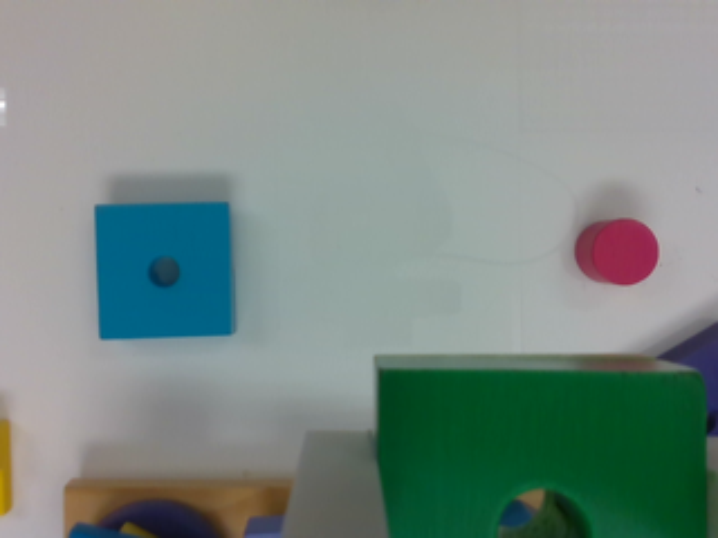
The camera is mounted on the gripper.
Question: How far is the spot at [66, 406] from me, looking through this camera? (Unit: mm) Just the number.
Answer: 378

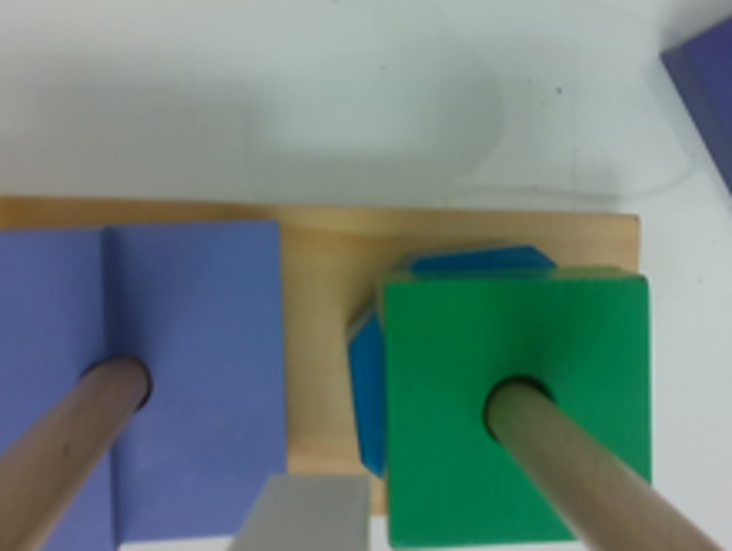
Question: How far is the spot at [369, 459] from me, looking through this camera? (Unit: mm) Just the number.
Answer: 256

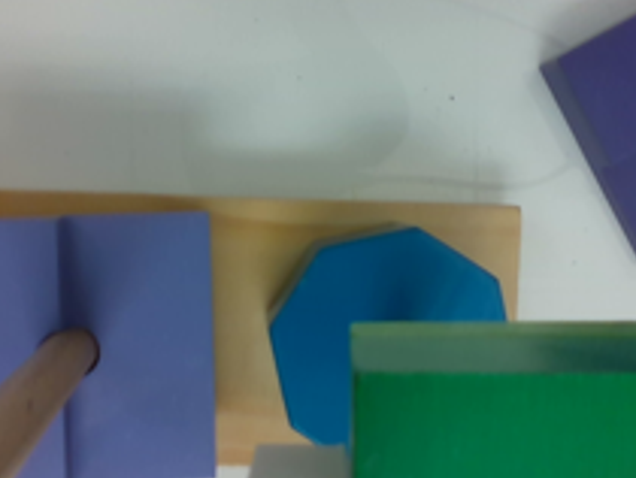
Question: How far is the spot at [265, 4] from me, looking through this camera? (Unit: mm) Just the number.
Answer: 308

